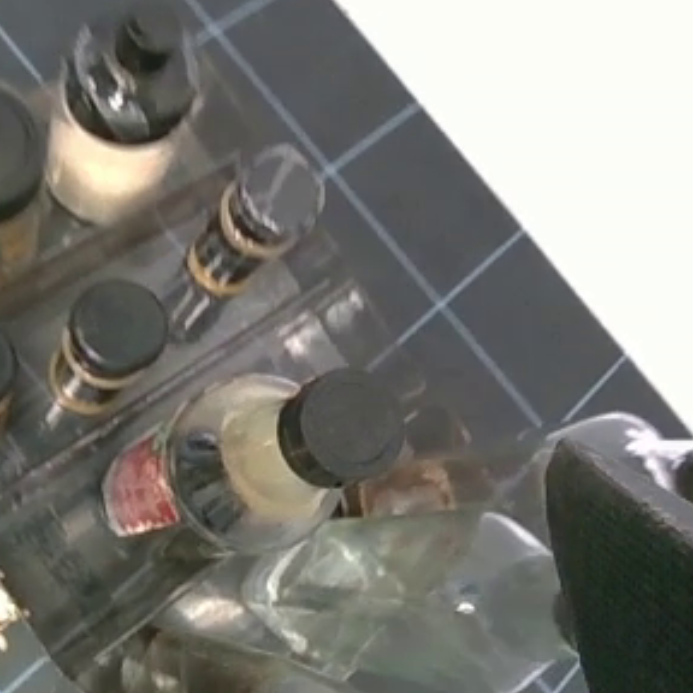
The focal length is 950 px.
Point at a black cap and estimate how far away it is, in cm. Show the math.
Location: (338, 427)
Edges: (298, 474), (384, 389)
Size in the image = √((384 - 298)² + (474 - 389)²) = 121 px
True size ≈ 3.3 cm
Distance = focal length · true size / size in the image = 950 · 3.3 / 121 = 25.9 cm
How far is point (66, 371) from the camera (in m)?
0.438
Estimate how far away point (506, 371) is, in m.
0.572
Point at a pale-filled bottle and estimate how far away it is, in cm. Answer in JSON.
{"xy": [429, 597], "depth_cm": 32.9}
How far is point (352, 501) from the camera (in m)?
0.486
